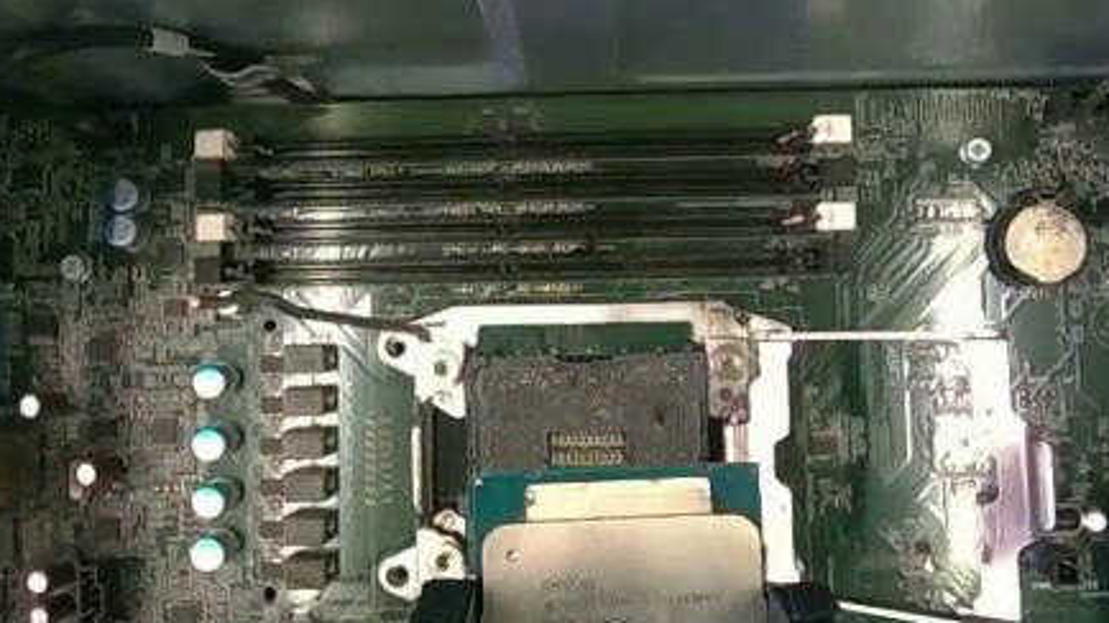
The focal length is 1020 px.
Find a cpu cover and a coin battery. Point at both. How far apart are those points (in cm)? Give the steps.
Cpu cover: at (739, 376), depth ≈ 24.3 cm
Coin battery: at (1043, 241), depth ≈ 24.6 cm
Difference in the image plane ≈ 8.2 cm
Depth difference = 24.6 − 24.3 = 0.3 cm
Straight-line distance = √(difference in the image plane² + depth difference²) = √(8.2² + 0.3²) = 8.2 cm
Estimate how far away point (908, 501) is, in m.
0.25
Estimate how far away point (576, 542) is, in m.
0.15
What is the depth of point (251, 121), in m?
0.26
